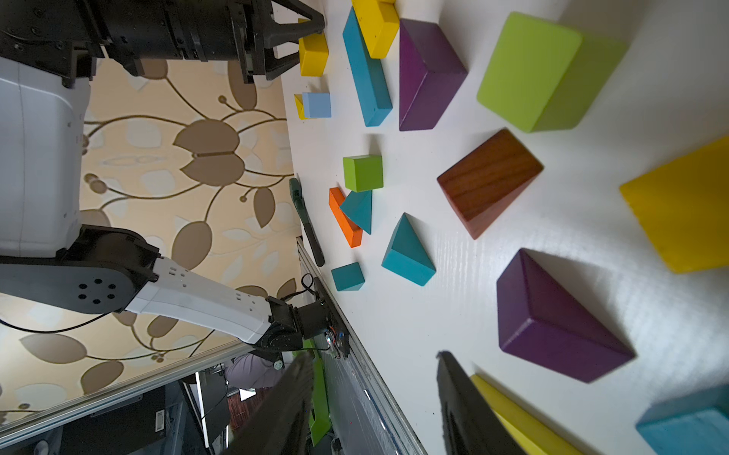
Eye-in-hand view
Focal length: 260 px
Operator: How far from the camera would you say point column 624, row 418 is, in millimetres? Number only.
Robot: 110
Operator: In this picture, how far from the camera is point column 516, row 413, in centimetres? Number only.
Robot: 15.0
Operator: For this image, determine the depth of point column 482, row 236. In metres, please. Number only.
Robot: 0.156
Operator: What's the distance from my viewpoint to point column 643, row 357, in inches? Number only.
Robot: 3.9
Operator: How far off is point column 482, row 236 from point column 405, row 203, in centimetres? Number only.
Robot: 7.8
